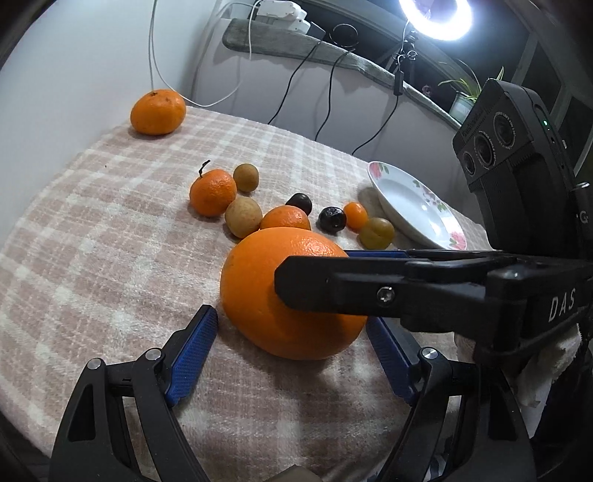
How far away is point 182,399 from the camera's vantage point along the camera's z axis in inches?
3.15

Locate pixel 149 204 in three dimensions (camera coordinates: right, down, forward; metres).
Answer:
(-0.109, -0.032, 0.148)

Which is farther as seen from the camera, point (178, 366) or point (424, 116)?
point (424, 116)

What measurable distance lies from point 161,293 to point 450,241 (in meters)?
0.33

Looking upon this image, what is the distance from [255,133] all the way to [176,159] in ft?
0.45

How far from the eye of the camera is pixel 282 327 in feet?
0.28

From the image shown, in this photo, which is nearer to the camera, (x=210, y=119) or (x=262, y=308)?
(x=262, y=308)

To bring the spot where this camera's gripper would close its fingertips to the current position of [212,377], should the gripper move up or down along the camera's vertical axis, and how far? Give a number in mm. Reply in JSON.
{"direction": "down", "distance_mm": 29}

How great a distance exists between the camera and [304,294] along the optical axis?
0.241 feet

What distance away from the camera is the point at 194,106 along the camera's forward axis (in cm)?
44.5

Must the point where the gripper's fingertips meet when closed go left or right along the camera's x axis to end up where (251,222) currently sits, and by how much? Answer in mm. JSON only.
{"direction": "left", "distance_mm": 27}

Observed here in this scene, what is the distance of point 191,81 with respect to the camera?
1.280ft

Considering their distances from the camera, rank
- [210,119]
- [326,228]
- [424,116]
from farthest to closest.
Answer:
[424,116], [210,119], [326,228]

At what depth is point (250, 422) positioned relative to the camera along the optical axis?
0.08m

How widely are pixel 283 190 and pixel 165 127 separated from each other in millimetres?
165

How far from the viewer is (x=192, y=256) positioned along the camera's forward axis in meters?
0.14

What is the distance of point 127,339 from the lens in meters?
0.09

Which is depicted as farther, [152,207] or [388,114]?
[388,114]

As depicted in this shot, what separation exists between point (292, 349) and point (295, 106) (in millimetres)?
527

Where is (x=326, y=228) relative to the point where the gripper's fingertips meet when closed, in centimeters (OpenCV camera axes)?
(3.0, -5.0, 6.9)

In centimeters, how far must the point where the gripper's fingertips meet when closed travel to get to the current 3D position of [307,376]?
4.3

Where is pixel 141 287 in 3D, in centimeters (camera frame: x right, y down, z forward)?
(-8.6, 2.4, 10.8)

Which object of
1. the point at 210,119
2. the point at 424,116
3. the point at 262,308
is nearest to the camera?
the point at 262,308

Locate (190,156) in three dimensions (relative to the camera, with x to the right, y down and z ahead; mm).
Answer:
(-108, -94, 210)

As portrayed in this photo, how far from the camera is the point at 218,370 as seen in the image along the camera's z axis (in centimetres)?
9.6

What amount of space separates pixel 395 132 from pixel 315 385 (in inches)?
23.26

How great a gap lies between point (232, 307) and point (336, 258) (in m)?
0.05
